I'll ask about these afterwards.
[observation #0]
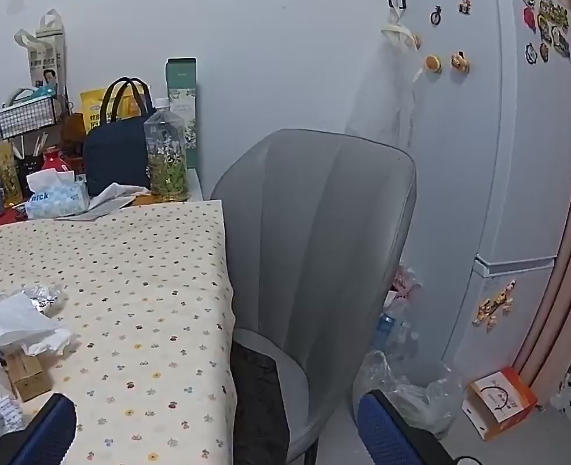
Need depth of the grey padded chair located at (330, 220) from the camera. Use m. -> Approximately 0.653 meters
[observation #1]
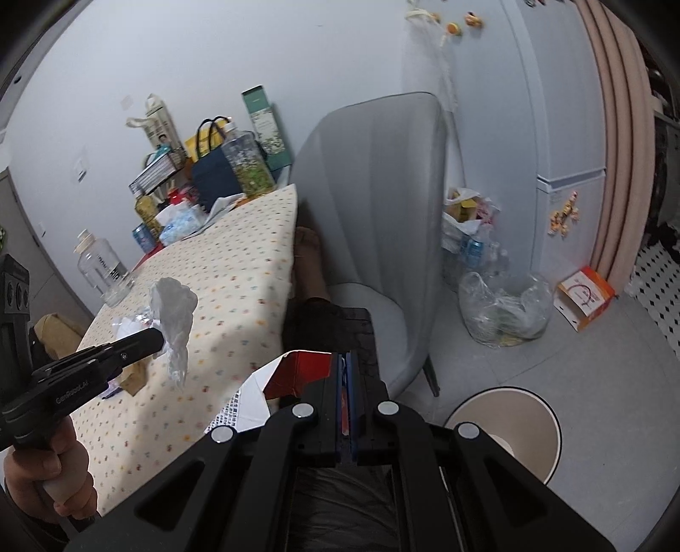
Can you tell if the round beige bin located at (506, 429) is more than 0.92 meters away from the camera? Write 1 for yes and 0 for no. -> 0
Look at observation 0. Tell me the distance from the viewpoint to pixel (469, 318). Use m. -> Approximately 0.955 meters
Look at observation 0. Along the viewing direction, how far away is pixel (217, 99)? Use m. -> Approximately 1.093 meters
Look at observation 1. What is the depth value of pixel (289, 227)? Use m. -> Approximately 0.460 meters
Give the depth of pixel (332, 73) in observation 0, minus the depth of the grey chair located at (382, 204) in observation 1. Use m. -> 0.645 meters
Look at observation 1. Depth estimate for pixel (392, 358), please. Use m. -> Approximately 0.514 meters
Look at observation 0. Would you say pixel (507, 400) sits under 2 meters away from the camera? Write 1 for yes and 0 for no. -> 1
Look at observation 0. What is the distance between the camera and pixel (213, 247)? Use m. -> Approximately 0.551 meters
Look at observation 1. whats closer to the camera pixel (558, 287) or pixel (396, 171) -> Pixel (396, 171)
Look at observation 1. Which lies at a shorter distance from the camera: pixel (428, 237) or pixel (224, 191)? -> Pixel (428, 237)
